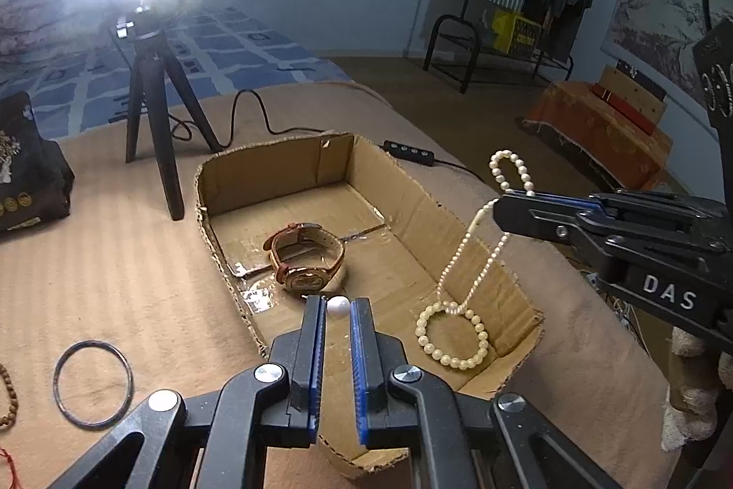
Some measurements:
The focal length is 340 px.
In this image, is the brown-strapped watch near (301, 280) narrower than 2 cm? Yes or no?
No
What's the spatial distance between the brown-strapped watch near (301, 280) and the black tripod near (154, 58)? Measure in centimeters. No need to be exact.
23 cm
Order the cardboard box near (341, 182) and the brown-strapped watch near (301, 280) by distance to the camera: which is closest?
The brown-strapped watch
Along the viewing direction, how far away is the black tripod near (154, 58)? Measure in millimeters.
250 mm
